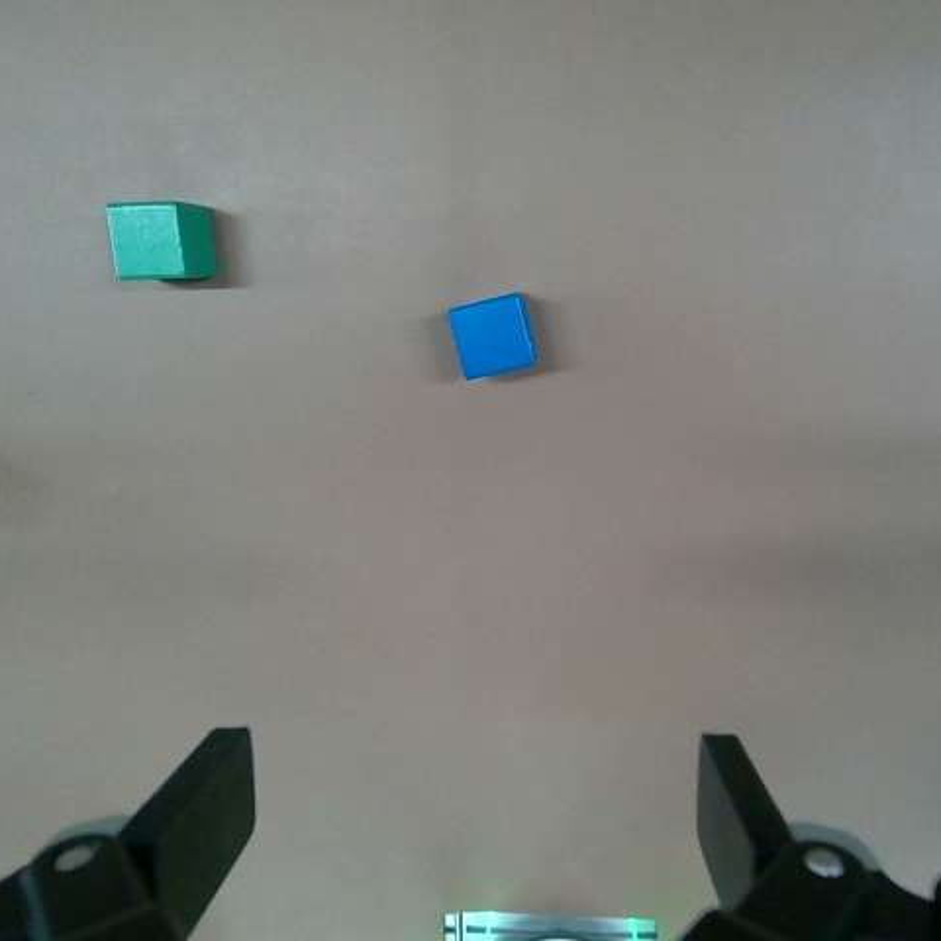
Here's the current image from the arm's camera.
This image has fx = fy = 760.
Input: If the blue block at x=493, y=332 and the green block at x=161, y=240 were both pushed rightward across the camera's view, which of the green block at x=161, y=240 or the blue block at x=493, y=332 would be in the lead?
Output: the blue block
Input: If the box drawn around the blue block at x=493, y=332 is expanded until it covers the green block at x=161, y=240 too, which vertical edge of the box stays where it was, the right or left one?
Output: right
